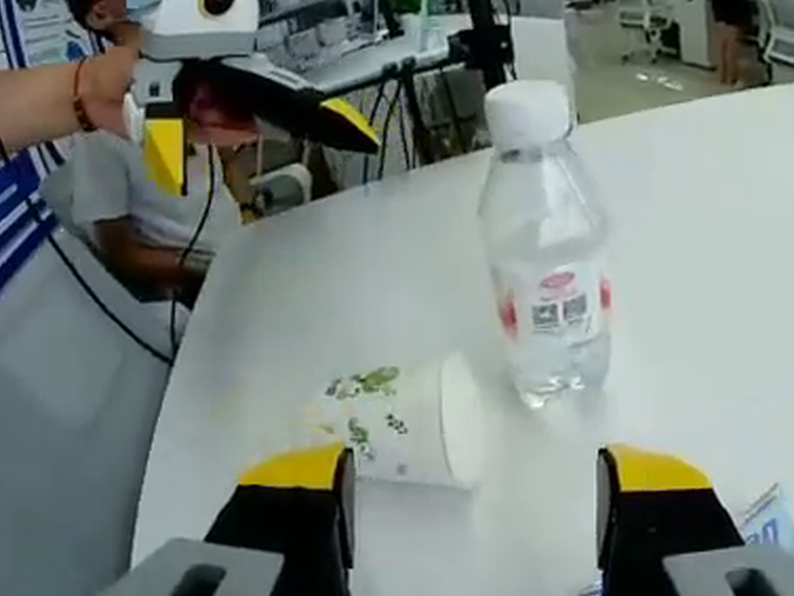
The bottle at (542, 222) has a width of 2 in.
Seen from the camera, the cap at (529, 108) lies at a depth of 6 in.
The estimated depth of the bottle at (542, 222) from the camera is 7 in.
